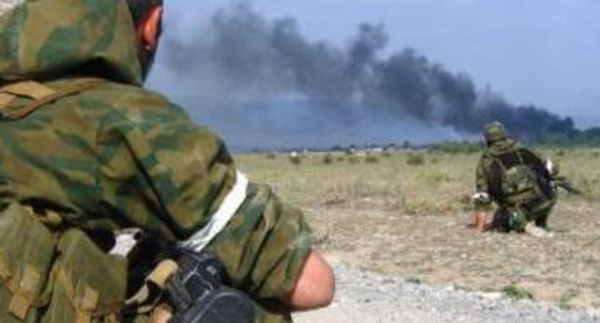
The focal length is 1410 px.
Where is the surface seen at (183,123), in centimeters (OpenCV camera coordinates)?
(-22, -7, 264)

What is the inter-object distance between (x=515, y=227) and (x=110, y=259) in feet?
55.1

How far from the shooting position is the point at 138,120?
2601 millimetres

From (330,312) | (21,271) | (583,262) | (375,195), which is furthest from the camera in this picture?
(375,195)

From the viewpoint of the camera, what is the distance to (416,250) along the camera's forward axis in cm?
1726

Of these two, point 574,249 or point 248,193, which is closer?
point 248,193

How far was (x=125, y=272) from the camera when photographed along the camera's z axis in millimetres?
2732

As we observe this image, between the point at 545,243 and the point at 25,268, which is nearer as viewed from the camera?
the point at 25,268

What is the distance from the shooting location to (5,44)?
276cm

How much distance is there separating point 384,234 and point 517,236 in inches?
76.5

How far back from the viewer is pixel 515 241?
1816 centimetres

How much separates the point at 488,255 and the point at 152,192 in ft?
46.7

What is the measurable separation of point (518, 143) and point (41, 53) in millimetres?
17442

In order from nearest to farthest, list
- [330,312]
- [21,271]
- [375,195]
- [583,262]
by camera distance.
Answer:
1. [21,271]
2. [330,312]
3. [583,262]
4. [375,195]

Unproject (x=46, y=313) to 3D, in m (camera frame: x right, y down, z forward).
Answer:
(-0.47, 0.28, 2.59)

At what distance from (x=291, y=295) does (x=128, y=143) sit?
46 cm

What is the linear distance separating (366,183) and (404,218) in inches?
558

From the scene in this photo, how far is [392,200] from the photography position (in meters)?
28.5

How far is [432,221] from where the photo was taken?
73.7ft

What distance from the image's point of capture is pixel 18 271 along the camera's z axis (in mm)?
2547

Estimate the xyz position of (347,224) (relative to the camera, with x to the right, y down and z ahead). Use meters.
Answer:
(0.74, 0.98, 21.97)

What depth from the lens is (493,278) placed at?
1427 centimetres
